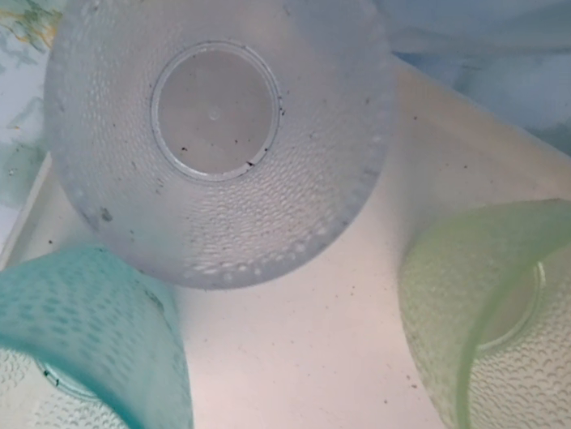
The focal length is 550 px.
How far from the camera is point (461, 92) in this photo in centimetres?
20.3

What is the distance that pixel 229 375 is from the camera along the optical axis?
206mm

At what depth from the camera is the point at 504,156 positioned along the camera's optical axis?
0.671 feet

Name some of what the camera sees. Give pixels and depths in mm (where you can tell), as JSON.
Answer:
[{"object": "clear glass", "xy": [213, 97]}, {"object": "tray", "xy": [322, 409], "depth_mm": 212}]

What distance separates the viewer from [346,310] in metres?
0.208

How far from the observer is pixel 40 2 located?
18.0cm

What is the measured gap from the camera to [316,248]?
12.1 centimetres

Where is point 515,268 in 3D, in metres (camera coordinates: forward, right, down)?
(0.128, 0.046, 0.011)

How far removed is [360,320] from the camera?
0.686ft

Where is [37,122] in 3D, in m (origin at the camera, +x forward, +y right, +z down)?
(0.186, -0.091, -0.032)

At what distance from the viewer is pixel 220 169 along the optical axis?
19.2cm
